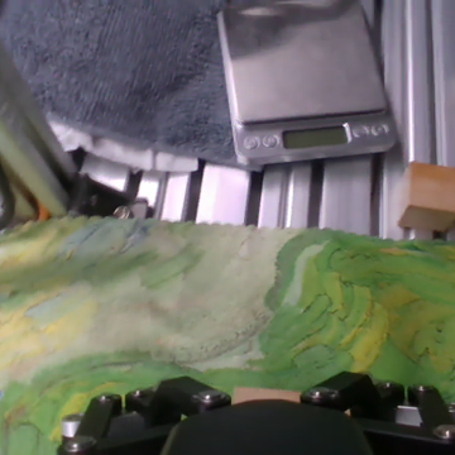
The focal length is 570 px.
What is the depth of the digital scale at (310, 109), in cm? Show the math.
Actual size ≈ 10.3 cm
Opposite edges: (228, 87), (378, 70)
Size in pixels = √((378 − 228)² + (87 − 70)²) = 151 px
Depth = focal length × actual size / size in pixels = 570 × 10.3 / 151 = 38.9 cm
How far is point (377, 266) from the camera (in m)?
0.349
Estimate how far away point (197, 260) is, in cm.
34.0
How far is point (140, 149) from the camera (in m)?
0.370
